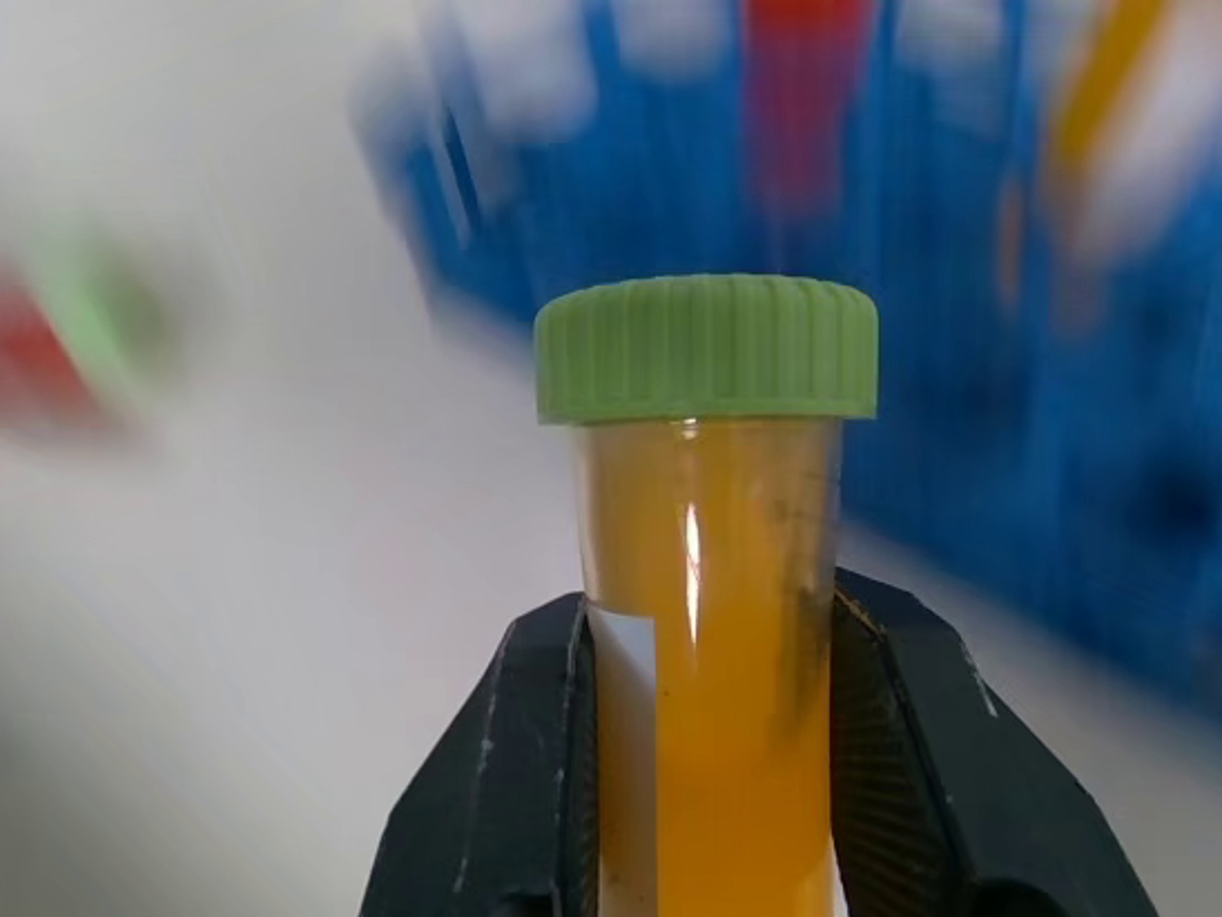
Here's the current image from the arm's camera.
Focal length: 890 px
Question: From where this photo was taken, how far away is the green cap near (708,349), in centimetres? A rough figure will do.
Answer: Roughly 7 centimetres

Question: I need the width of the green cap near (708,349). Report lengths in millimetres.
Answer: Roughly 12 millimetres

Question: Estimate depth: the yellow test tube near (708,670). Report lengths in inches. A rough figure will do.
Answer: Roughly 3 inches

